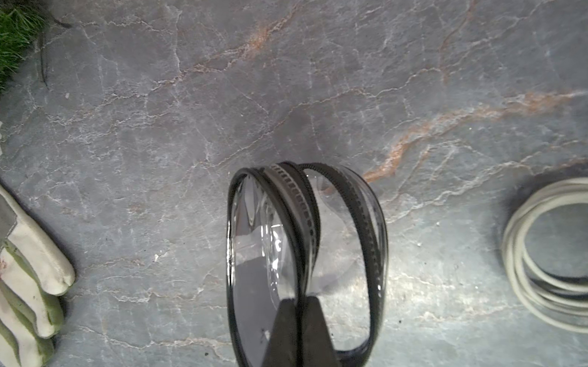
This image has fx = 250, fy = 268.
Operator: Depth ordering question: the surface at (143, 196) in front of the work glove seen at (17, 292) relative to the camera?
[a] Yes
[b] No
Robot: [a]
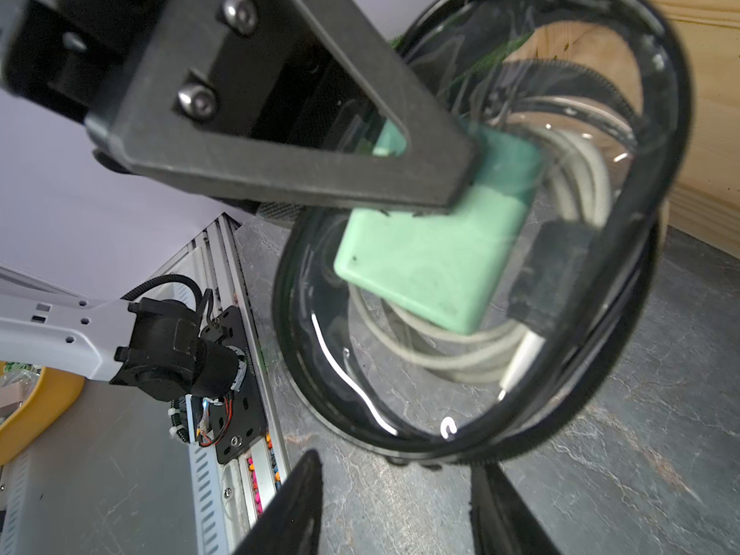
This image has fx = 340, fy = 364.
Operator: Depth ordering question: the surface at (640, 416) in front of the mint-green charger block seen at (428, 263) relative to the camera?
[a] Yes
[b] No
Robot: [b]
